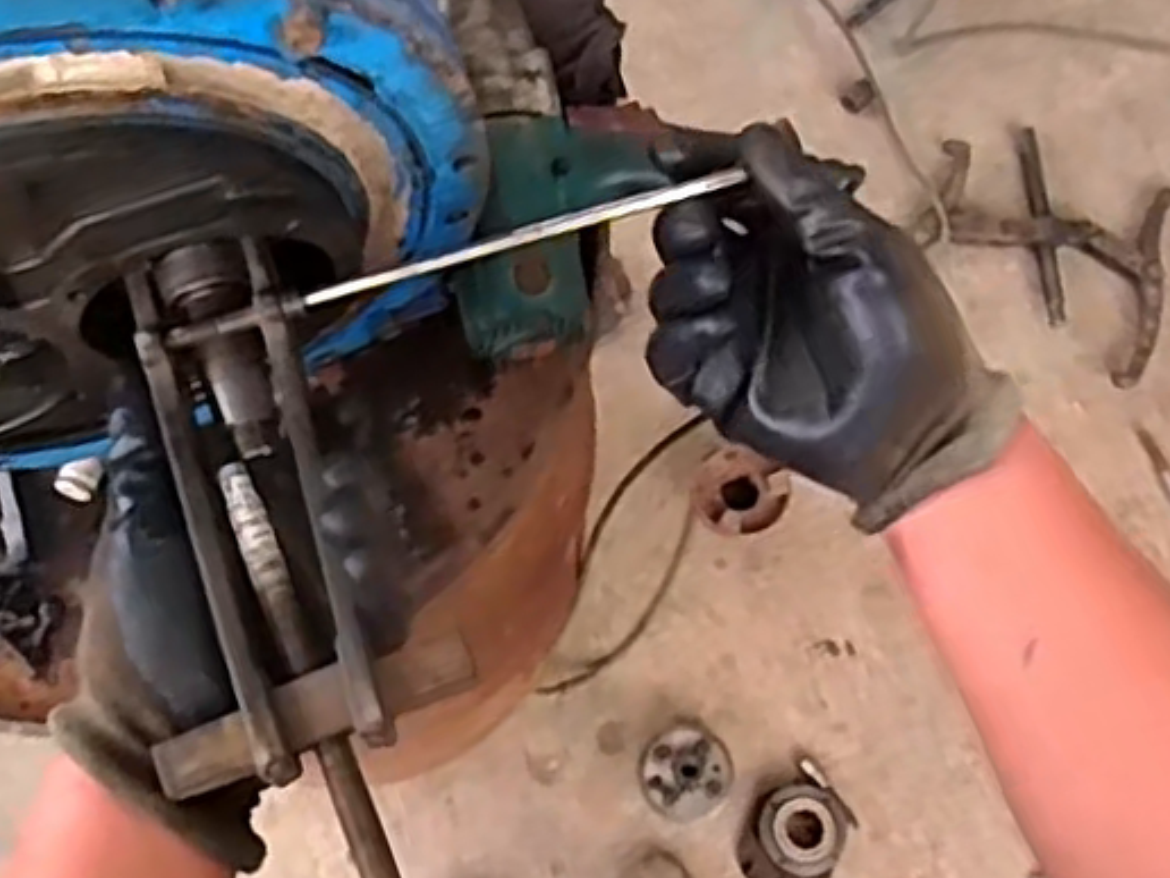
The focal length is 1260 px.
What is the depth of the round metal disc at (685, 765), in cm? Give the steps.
Edges: (685, 721), (685, 822)
Real size ≈ 11.9 cm
Size in pixels = 822 - 721 = 101 px
Depth = focal length · real size / size in pixels = 1260 · 11.9 / 101 = 148.5 cm
